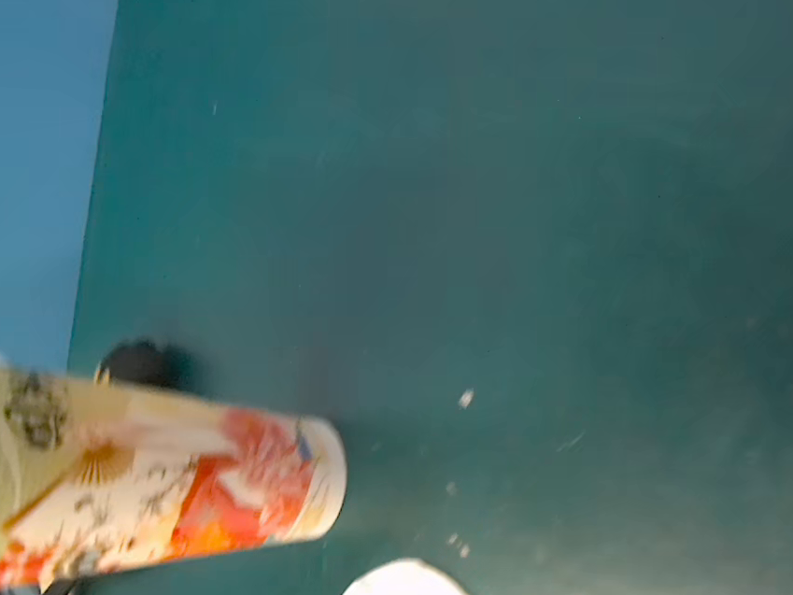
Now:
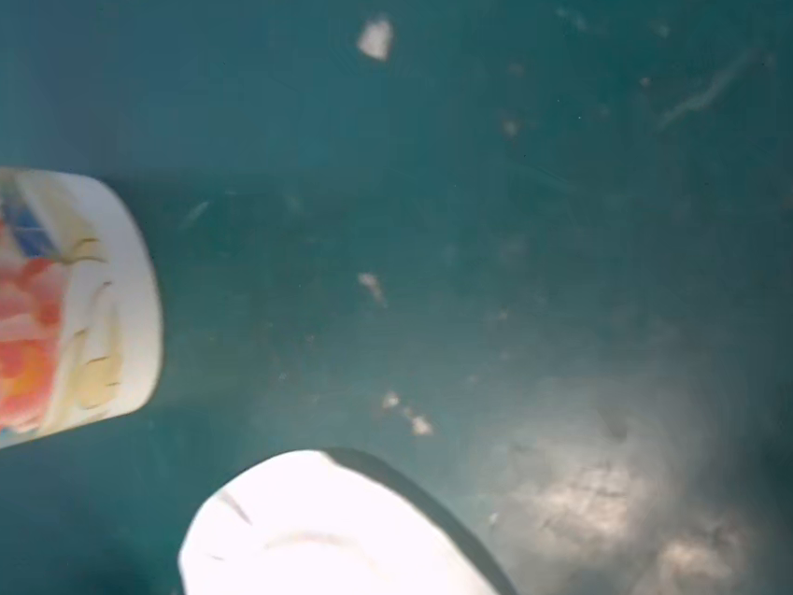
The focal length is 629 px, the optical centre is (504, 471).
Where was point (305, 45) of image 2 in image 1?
[437, 392]
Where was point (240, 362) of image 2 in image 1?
[382, 516]
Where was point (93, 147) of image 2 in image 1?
[327, 408]
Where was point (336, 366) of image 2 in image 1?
[430, 522]
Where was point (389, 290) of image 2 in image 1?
[459, 492]
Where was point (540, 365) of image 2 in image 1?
[516, 529]
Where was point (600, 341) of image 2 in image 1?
[538, 522]
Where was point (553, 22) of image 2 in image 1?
[529, 407]
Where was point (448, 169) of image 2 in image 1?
[488, 449]
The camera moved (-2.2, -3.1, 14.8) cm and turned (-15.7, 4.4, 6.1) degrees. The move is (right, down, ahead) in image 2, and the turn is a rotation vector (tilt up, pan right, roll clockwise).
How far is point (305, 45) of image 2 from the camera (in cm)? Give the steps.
Same point in image 1: (437, 392)
Lens distortion: small, but non-square pixels can throw off triangulation
Estimated depth ~ 11.7 cm
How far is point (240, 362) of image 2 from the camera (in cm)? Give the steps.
Same point in image 1: (382, 516)
Lens distortion: small, but non-square pixels can throw off triangulation
Estimated depth ~ 14.8 cm
